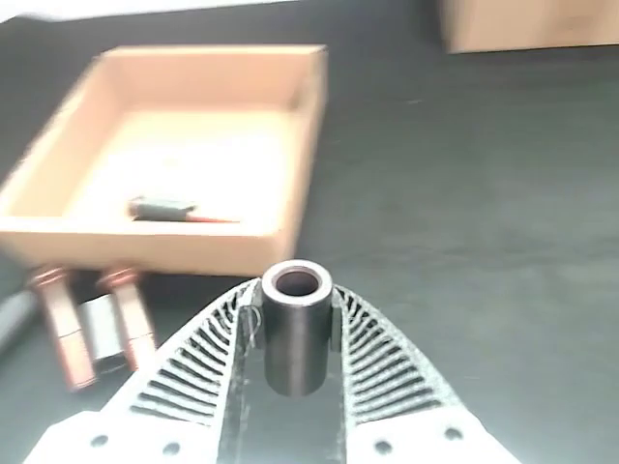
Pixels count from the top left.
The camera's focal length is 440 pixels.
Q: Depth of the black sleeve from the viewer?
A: 0.113 meters
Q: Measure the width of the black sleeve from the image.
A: 0.018 meters
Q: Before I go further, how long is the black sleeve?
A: 0.041 meters
